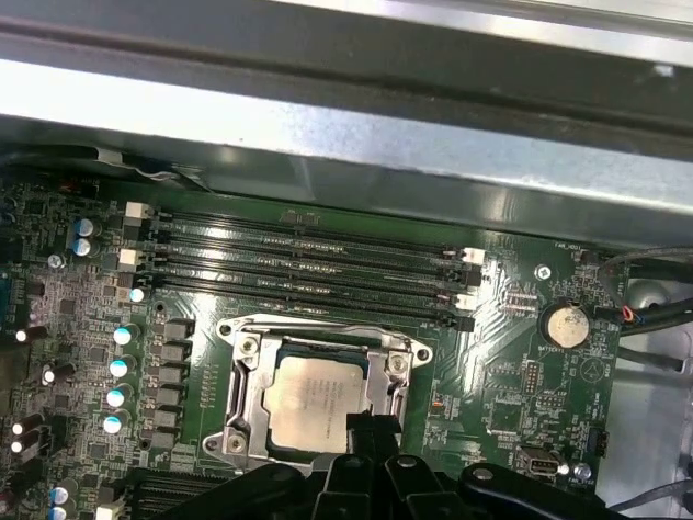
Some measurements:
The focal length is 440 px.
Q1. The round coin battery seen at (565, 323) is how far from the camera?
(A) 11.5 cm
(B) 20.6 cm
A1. B

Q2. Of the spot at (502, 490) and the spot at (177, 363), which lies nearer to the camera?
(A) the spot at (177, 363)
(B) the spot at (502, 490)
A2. B

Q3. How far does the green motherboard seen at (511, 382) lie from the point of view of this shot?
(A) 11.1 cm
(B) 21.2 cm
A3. B

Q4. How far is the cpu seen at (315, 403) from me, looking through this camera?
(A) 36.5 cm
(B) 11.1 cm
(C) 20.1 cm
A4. C

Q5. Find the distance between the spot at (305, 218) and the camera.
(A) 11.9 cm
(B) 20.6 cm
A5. B

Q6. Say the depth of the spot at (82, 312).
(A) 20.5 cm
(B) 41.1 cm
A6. A

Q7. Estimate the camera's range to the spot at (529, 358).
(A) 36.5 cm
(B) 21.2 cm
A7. B

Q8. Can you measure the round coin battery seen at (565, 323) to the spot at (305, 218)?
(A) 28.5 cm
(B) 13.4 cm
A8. B

